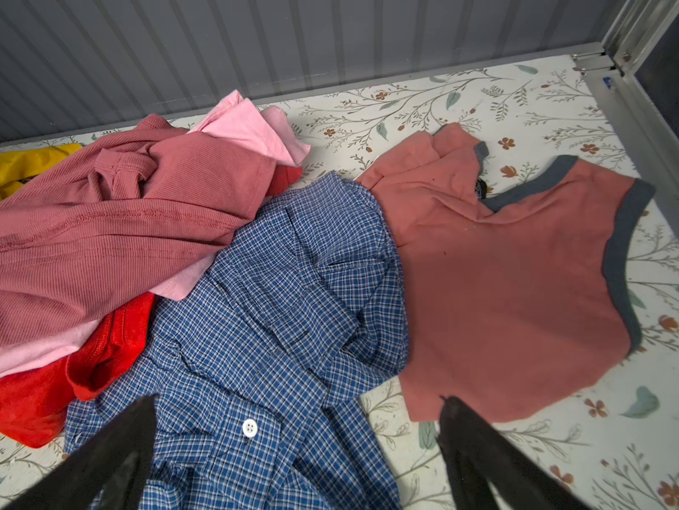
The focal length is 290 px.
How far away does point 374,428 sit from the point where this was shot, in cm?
About 24.2 cm from the camera.
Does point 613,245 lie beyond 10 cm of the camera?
Yes.
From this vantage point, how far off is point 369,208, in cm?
About 28.8 cm from the camera.
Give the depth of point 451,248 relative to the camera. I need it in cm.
It's roughly 26.5 cm from the lens.
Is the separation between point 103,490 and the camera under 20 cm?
Yes.
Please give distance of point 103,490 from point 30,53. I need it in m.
My estimate is 0.700 m.
